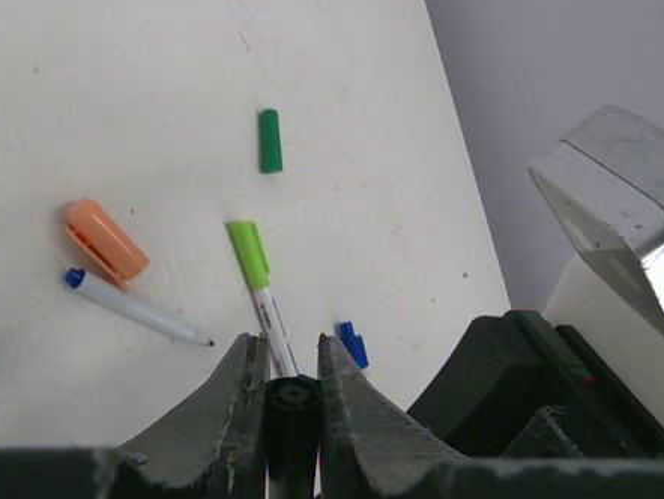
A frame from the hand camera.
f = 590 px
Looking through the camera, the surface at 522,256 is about 25.9 inches away.
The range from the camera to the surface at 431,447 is 3.1 inches.
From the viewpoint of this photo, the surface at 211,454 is 2.9 inches away.
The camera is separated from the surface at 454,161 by 23.3 inches.
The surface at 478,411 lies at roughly 6.0 inches from the camera.
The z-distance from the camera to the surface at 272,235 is 14.5 inches.
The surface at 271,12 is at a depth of 16.0 inches.
